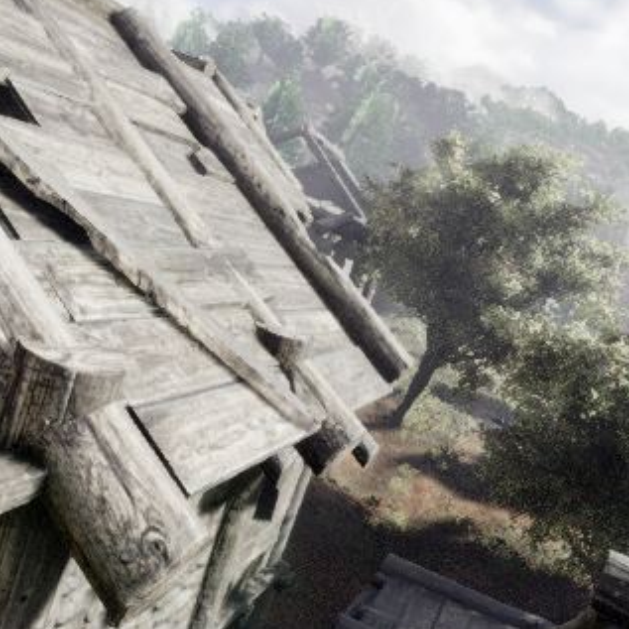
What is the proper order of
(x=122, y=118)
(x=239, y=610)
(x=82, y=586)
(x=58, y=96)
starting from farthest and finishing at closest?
(x=239, y=610)
(x=122, y=118)
(x=58, y=96)
(x=82, y=586)

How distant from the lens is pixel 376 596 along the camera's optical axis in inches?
365

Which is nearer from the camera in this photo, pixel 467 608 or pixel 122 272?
pixel 122 272

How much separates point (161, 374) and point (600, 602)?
11.1 feet

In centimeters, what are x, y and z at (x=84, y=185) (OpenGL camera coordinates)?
(-179, 100, -498)

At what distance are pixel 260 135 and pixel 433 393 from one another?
1491cm

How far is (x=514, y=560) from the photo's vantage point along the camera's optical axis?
1487 centimetres

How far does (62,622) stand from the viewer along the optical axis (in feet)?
12.5

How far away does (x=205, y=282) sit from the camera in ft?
17.2

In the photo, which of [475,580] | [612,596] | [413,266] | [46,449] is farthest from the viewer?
[413,266]

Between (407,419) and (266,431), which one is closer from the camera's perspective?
(266,431)

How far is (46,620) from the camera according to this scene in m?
3.34

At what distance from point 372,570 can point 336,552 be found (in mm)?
891

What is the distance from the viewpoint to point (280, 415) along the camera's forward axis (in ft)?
15.9

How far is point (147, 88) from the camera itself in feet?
24.6

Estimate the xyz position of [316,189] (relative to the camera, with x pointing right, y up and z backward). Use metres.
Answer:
(0.09, 6.81, -35.10)

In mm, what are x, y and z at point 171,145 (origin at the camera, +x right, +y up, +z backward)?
(-1608, 1883, -7198)

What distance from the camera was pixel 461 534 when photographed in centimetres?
1607

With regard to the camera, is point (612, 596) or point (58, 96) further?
point (58, 96)

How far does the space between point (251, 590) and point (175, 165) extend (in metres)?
4.92

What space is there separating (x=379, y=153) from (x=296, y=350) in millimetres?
45678

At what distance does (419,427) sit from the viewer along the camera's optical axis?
20781 millimetres

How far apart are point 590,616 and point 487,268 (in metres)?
12.0
